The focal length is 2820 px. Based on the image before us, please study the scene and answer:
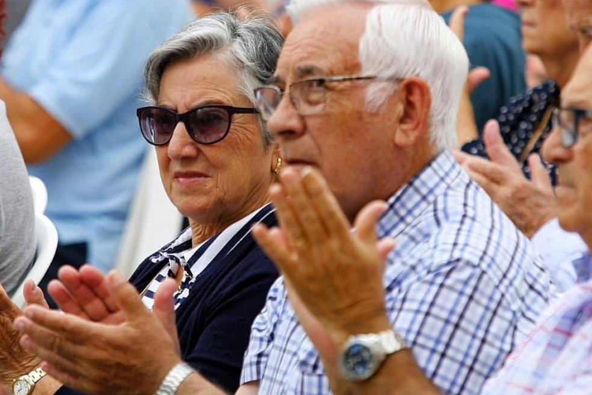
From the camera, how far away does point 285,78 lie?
16.1 ft

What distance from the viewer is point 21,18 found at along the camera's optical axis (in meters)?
11.6

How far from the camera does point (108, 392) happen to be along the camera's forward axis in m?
4.45

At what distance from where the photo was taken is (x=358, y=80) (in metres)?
4.74

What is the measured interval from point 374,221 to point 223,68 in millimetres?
1789

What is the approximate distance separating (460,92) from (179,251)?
45.3 inches

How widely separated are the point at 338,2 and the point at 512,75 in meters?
3.65

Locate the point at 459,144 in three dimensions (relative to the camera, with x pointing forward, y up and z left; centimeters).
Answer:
(759, 14, -44)

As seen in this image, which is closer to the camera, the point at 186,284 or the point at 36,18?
the point at 186,284

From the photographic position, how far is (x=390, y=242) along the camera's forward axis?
400cm

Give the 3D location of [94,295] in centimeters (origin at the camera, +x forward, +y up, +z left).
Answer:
(462, -16, 33)

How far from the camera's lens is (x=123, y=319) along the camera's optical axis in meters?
4.51

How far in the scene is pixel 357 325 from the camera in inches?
153

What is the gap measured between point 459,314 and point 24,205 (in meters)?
2.11

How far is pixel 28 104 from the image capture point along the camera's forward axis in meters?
9.37

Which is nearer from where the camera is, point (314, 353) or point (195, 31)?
point (314, 353)

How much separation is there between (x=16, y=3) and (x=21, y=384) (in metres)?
6.38

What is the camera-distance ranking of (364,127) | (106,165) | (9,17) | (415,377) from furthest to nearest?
(9,17), (106,165), (364,127), (415,377)

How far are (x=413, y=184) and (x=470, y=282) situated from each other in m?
0.42

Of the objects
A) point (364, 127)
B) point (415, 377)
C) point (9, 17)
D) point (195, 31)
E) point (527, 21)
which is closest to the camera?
point (415, 377)

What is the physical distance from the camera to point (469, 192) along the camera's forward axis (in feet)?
15.7

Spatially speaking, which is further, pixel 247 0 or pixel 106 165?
pixel 247 0

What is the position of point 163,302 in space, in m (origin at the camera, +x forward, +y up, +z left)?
(4.72, -0.18, 0.22)
